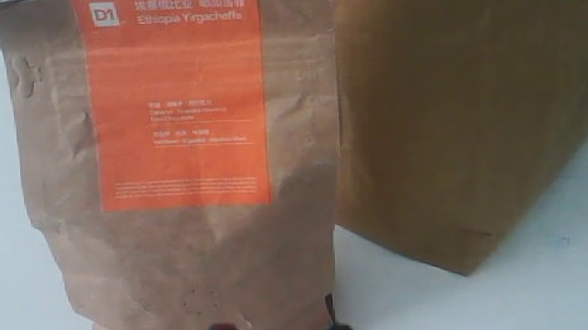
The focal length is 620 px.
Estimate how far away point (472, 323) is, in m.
0.32
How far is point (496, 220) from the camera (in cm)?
33.1
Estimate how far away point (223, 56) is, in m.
0.23
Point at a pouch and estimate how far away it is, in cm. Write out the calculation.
Pixel: (175, 156)
Opposite edges: (23, 188), (336, 166)
Size in the image = sqrt((336 - 23)^2 + (188 - 166)^2) = 314 px
Actual size ≈ 12.1 cm
Depth = focal length * actual size / size in the image = 620 * 12.1 / 314 = 23.9 cm
